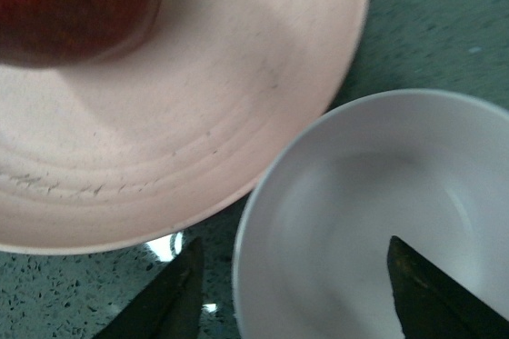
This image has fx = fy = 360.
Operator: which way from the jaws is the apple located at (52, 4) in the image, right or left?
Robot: Left
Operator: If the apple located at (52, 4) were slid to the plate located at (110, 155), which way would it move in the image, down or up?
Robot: Down
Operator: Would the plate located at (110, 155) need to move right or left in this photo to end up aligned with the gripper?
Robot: Right
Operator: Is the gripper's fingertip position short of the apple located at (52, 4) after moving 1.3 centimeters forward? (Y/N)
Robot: Y
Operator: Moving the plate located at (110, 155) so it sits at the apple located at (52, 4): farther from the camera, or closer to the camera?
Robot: Closer
